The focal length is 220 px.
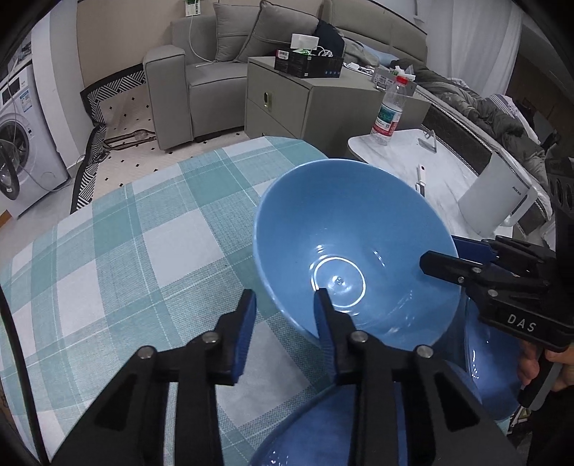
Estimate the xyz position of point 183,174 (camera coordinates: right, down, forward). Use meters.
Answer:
(-0.143, -0.089, 0.276)

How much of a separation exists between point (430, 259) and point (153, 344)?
245 mm

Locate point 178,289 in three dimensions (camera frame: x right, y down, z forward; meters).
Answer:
(-0.104, 0.049, 0.192)

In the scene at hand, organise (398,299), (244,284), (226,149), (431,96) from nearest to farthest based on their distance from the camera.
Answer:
1. (398,299)
2. (244,284)
3. (226,149)
4. (431,96)

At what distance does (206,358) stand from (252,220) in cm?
19.4

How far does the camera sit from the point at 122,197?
243 mm

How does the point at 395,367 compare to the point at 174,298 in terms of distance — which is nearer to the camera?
the point at 395,367

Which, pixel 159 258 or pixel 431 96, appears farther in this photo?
pixel 431 96

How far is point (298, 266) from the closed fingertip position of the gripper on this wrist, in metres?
0.057

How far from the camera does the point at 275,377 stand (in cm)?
16.1

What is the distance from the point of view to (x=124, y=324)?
16.1 centimetres

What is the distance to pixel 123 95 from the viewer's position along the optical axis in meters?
1.022

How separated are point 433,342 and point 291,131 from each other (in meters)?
0.654

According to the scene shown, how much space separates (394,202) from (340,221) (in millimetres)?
56

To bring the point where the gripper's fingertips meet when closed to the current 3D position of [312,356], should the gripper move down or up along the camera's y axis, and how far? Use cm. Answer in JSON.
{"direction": "down", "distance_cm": 7.1}

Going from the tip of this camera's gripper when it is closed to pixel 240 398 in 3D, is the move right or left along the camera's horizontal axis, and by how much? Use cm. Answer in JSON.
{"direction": "left", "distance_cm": 3.7}

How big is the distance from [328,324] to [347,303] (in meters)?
0.106

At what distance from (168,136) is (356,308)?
1128mm

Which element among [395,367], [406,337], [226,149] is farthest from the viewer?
[226,149]

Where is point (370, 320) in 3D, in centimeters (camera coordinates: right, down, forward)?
(7.5, 7.2, 17.2)

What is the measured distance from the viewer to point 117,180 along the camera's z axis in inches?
33.08

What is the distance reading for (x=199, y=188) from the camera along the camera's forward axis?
266 mm

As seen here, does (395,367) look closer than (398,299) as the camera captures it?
Yes

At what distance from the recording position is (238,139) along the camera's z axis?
3.577 ft

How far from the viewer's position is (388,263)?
19.7cm

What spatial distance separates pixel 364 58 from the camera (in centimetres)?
96.4

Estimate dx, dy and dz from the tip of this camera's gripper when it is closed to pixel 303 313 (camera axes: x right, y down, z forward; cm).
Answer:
(1.4, 2.1, 2.4)
